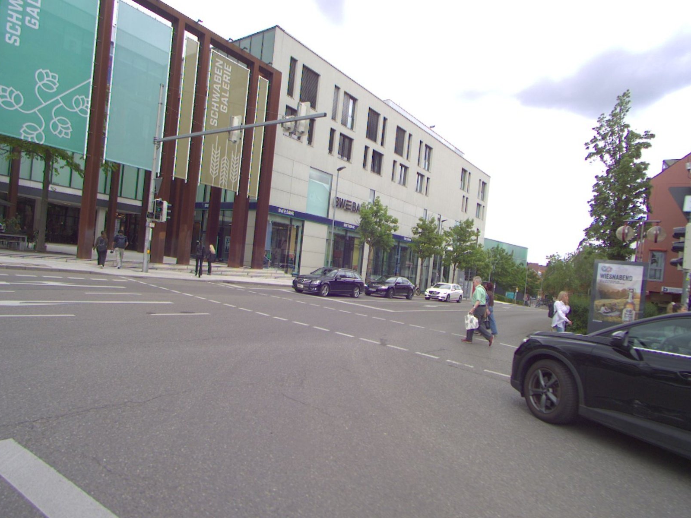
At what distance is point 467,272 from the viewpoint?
55.4 meters

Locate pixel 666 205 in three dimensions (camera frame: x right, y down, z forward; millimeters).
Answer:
(23969, -3832, 32319)

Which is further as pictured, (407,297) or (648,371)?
(407,297)

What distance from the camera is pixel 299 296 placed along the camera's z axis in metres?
18.5

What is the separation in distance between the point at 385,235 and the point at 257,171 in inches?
443

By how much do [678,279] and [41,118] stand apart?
132 feet

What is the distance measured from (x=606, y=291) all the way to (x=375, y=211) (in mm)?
21784

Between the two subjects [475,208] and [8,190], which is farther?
[475,208]

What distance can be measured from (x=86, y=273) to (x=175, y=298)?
5.67 meters

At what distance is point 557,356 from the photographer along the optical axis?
17.1 feet

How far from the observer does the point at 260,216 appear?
27928mm

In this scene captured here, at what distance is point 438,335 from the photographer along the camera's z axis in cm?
1196

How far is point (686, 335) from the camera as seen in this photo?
210 inches

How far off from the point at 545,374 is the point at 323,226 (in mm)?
31742

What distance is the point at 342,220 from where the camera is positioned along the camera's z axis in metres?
38.7

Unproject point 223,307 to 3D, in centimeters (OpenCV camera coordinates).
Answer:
(-341, 130, 1180)

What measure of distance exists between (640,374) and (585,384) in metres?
0.67

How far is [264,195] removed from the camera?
92.1 feet

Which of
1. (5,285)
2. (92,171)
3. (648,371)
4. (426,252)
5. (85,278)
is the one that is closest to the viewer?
(648,371)

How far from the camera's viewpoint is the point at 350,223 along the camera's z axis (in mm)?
39633

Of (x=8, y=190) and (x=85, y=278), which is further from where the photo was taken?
(x=8, y=190)

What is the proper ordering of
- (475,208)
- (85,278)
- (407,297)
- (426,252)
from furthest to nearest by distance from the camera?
(475,208) → (426,252) → (407,297) → (85,278)

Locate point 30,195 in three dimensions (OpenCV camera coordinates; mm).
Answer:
(-23902, -4629, 32031)
